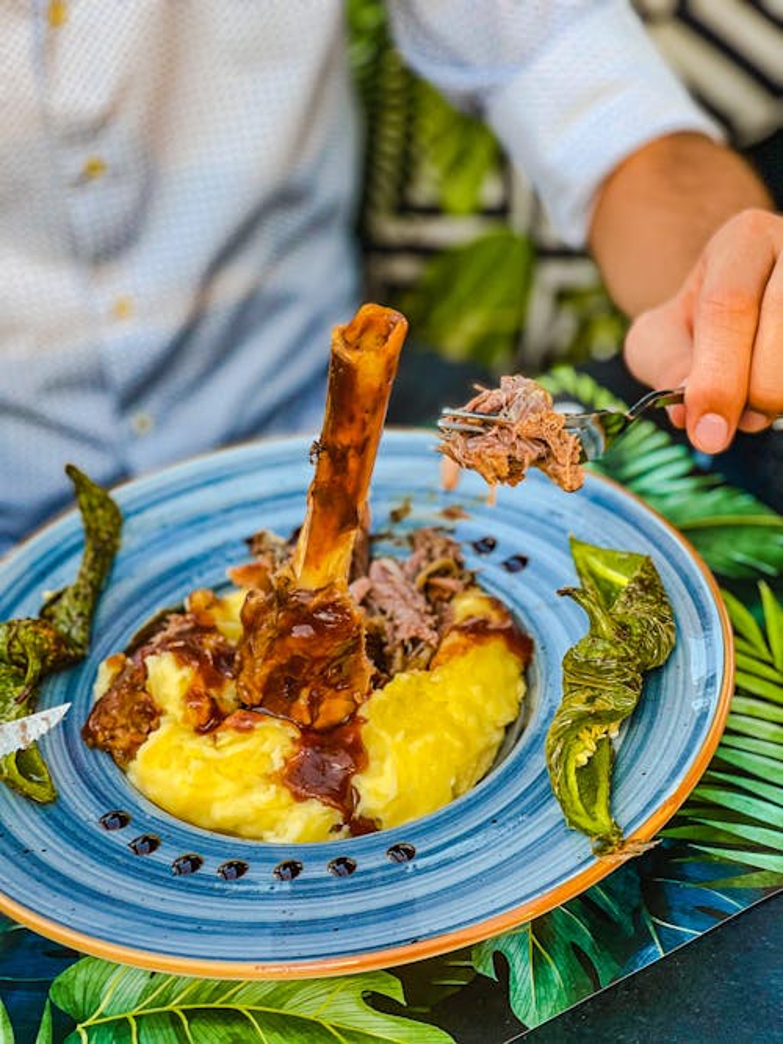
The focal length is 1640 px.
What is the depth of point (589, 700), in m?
0.572
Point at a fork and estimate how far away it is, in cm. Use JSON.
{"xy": [577, 423], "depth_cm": 62.4}
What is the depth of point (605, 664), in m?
0.580
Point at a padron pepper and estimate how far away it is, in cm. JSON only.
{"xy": [605, 681], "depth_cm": 57.6}
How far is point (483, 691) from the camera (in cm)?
61.5
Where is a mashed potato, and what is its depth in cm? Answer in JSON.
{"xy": [396, 739], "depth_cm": 59.2}
